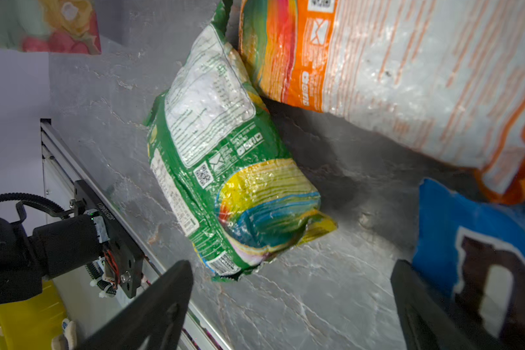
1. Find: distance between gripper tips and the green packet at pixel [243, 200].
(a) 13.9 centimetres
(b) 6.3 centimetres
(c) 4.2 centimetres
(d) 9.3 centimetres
(c) 4.2 centimetres
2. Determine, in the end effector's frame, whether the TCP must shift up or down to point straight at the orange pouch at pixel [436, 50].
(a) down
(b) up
(b) up
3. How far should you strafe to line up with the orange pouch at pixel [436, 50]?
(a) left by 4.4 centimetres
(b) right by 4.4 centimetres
(b) right by 4.4 centimetres
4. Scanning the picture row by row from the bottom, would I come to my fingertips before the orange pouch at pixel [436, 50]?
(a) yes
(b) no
(a) yes
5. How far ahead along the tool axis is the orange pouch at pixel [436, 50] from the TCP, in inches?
0.4 inches
